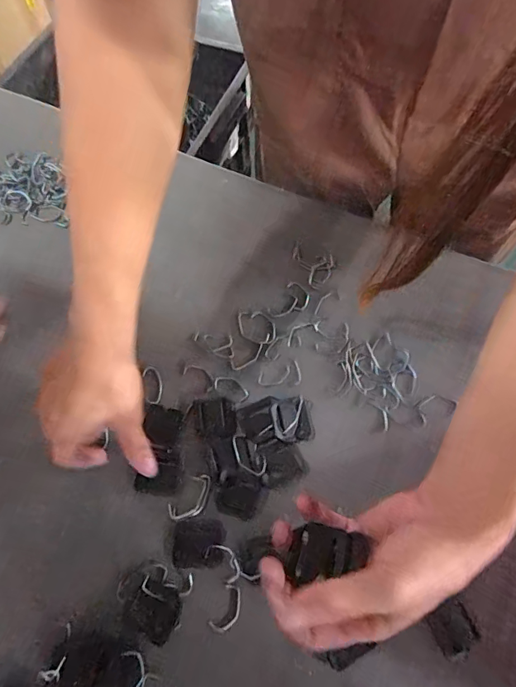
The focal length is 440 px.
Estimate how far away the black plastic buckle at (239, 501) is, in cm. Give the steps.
Endpoints: (217, 489), (259, 504)
Real span ≈ 3.7 cm
Span in the image = √((259 − 217)² + (504 − 489)²) = 45 px
Depth = focal length × real span / span in the image = 440 × 3.7 / 45 = 36.2 cm
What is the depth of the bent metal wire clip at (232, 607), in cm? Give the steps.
Endpoints: (239, 587), (217, 632)
Real span ≈ 3.9 cm
Span in the image = √((239 − 217)² + (632 − 587)²) = 50 px
Depth = focal length × real span / span in the image = 440 × 3.9 / 50 = 34.3 cm
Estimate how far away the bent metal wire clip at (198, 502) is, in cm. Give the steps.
Endpoints: (210, 478), (172, 521)
Real span ≈ 4.8 cm
Span in the image = √((210 − 172)² + (521 − 478)²) = 57 px
Depth = focal length × real span / span in the image = 440 × 4.8 / 57 = 37.1 cm
